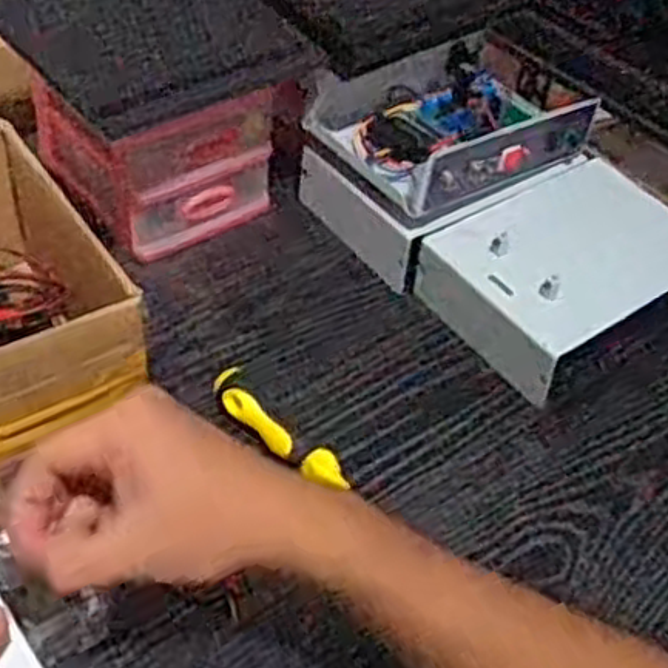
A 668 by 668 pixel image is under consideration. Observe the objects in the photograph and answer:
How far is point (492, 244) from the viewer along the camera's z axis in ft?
2.382

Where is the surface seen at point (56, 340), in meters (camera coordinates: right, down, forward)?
(-0.157, 0.002, 0.563)

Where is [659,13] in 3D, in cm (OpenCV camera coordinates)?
(28.9, -28.3, 83.7)

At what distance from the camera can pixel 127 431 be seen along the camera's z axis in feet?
1.504

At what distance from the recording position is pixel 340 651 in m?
0.558

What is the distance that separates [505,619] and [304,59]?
0.470 m

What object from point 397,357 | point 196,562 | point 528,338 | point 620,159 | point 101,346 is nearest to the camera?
point 196,562

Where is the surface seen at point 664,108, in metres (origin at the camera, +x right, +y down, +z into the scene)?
(0.302, -0.205, 0.874)

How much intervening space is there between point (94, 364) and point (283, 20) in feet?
1.143

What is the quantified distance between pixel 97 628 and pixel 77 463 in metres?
0.147

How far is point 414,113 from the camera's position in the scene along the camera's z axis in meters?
0.822

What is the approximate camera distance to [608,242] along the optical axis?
0.757 meters

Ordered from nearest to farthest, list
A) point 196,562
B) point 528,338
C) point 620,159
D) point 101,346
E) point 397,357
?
point 196,562
point 101,346
point 528,338
point 397,357
point 620,159

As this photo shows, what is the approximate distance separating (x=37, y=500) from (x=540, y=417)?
15.18 inches

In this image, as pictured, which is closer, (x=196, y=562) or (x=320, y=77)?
(x=196, y=562)

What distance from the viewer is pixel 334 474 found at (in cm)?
62.5

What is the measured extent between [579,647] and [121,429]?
229 millimetres

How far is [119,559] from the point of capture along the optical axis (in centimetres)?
45.0

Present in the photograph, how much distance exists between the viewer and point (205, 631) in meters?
0.571

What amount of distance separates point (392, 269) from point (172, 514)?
35.8 cm

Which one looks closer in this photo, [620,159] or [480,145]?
[480,145]

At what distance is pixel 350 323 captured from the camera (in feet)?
2.536

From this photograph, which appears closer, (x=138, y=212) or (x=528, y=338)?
(x=528, y=338)
